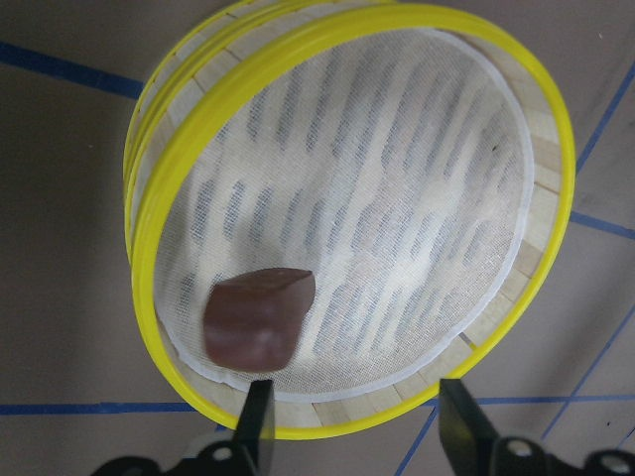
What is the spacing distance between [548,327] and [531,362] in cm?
5.1

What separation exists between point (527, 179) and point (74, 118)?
0.254m

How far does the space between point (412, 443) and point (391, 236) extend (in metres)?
0.361

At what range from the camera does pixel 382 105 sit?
0.219 meters

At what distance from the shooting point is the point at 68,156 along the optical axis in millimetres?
258

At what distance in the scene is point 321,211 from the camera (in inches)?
9.30

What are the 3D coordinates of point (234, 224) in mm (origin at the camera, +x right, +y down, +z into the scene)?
(-41, -7, 221)

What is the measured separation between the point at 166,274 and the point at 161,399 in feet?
0.634

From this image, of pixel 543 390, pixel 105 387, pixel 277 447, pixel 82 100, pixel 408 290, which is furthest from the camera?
pixel 543 390

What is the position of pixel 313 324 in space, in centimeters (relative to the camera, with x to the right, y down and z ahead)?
(-0.4, 4.9, 26.8)

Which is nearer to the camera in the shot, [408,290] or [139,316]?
[139,316]

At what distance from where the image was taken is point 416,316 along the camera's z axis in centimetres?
29.6

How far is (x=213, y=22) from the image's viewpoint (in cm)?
24.4

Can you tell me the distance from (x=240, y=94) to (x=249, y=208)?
0.068 meters

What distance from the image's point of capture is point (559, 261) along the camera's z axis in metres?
0.466

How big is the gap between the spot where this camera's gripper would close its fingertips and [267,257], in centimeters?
9.8

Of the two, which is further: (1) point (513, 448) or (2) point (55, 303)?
(2) point (55, 303)

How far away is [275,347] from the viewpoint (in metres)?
0.199

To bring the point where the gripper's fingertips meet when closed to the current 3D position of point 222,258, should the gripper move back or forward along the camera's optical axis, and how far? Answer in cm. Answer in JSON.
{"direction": "forward", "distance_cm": 6.6}

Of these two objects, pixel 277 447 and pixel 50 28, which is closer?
pixel 50 28

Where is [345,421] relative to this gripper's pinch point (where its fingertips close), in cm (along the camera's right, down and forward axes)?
(0.3, 5.0, 11.2)

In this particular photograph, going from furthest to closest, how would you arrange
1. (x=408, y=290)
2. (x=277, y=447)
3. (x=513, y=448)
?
(x=277, y=447), (x=408, y=290), (x=513, y=448)

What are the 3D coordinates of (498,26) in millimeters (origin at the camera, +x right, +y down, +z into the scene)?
(123, -148, 318)

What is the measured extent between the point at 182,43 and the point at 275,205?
0.349 ft

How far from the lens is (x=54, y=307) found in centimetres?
29.7

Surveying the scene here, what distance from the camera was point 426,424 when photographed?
519 millimetres

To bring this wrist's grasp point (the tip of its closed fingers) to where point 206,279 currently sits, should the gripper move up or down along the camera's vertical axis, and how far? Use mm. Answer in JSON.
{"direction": "up", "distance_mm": 38}
